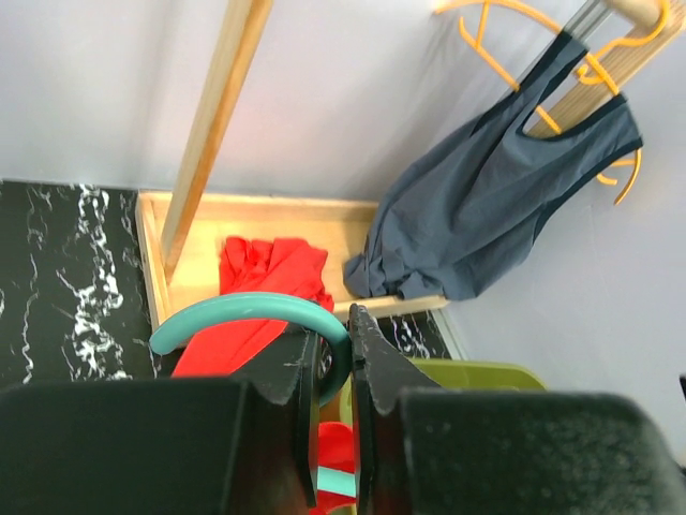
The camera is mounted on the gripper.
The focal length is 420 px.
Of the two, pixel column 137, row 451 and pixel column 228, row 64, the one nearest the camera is pixel column 137, row 451.
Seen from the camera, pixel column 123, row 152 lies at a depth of 0.624 m.
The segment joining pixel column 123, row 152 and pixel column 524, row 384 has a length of 0.707 m.
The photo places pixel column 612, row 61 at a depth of 0.564 m.
